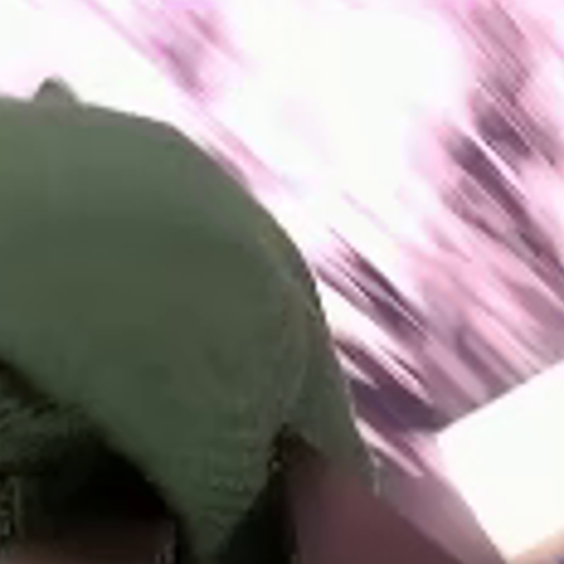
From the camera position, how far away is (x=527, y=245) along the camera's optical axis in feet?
2.01

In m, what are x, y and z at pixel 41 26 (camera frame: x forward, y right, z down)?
(0.586, -0.122, -0.130)

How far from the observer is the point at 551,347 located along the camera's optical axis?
592 mm

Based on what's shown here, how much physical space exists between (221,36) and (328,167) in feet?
0.30

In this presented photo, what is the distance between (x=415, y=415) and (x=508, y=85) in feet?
0.68

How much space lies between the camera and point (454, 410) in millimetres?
563

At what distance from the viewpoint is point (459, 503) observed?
0.54 meters

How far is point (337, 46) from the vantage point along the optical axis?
63.2 centimetres

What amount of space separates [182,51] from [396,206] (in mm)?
137

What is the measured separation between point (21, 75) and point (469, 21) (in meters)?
0.26

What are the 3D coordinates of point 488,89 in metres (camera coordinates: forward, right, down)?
(0.647, 0.113, -0.105)

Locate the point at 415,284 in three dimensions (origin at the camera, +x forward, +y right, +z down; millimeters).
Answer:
(582, 66, 1)

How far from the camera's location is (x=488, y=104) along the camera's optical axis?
0.64 meters

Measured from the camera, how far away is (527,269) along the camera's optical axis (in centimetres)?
60.6

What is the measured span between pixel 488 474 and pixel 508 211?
14.3 cm

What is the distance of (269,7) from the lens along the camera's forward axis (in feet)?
2.07

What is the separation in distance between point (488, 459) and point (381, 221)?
0.13 meters

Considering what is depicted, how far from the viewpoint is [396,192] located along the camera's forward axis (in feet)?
1.97
